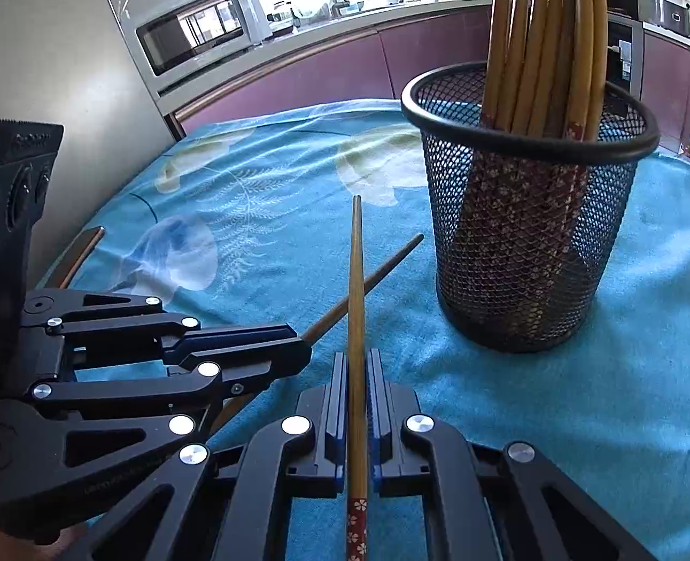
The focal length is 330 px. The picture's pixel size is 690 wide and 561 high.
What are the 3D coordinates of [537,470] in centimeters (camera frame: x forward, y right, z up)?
(5.7, 4.4, -4.4)

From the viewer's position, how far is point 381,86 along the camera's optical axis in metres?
1.00

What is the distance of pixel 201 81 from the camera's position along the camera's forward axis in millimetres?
598

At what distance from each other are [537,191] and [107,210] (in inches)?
21.08

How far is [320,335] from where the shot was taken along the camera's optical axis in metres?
0.15

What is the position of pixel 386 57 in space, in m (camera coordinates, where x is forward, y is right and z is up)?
(0.960, 0.142, 0.788)

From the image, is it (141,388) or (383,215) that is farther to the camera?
(383,215)

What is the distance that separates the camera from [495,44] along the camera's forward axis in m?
0.10

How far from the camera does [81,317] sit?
0.11 metres

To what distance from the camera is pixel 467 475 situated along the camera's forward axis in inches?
2.35

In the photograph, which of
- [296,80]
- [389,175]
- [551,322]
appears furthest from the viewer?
[296,80]

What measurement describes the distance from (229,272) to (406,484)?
187 mm

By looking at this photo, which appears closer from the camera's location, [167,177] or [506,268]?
[506,268]

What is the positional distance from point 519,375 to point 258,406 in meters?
0.12

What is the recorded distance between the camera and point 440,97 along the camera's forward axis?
0.11 metres

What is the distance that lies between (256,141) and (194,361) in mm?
330

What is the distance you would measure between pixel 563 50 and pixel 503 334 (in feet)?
0.41

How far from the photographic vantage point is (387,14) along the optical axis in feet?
2.84

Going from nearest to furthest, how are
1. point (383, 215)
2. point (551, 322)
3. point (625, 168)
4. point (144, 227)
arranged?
point (625, 168)
point (551, 322)
point (383, 215)
point (144, 227)

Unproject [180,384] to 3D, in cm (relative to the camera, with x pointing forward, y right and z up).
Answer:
(9.6, -5.5, -3.4)

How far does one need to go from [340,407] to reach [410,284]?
93 mm

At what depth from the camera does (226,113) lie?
0.68m

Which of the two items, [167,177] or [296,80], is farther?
[296,80]
